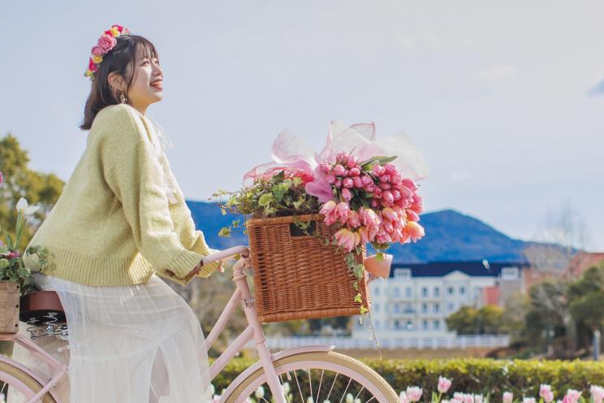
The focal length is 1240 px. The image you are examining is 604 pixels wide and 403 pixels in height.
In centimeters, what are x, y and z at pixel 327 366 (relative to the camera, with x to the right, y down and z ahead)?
(9, 60, 450)

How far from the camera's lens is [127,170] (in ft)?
14.4

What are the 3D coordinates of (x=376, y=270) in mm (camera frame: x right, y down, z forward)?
(266, 246, 4426)

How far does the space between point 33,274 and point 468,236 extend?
153 feet

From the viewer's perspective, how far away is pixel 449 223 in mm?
55609

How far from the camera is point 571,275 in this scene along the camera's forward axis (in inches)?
1629

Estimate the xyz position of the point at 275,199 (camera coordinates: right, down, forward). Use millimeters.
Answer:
(-90, -7, 4335)

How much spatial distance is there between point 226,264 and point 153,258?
335 mm

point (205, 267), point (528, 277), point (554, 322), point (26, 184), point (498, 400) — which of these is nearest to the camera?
point (205, 267)

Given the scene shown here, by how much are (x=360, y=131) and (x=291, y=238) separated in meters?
0.46

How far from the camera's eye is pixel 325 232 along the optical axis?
427cm

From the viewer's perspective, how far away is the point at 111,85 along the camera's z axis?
4.64m

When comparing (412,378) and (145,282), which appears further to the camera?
(412,378)

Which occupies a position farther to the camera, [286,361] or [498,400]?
[498,400]

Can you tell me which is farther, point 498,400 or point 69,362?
point 498,400

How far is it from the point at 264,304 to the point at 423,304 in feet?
242

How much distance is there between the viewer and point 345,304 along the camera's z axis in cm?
431

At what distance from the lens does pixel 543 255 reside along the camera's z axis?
43.3 m

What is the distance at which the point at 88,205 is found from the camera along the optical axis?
4.54 meters

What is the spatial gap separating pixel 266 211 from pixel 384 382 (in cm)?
72

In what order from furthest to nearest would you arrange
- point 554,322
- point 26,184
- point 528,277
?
point 528,277 > point 554,322 > point 26,184

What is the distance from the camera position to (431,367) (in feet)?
30.7

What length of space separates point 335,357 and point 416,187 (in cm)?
68
